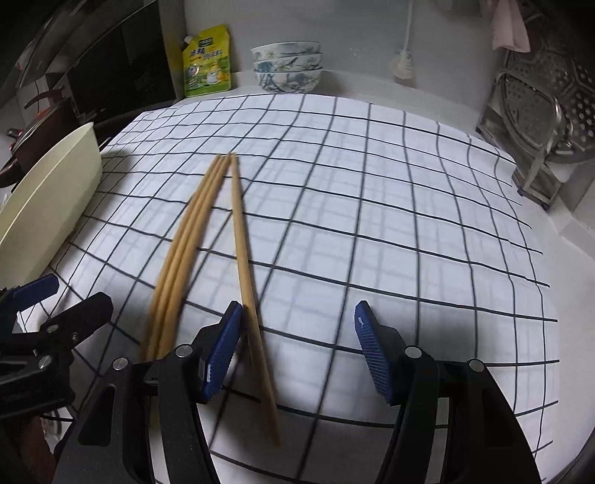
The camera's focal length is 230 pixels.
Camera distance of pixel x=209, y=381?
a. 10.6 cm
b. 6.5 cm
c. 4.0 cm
b.
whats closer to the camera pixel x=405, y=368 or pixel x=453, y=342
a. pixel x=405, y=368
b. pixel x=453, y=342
a.
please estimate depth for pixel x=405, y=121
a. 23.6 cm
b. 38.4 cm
a.
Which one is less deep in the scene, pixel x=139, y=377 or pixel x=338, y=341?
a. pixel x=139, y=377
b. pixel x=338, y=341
a.
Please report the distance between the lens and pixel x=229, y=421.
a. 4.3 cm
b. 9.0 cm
b.
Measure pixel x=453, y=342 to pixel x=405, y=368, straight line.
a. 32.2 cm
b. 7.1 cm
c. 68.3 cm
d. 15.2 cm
b.
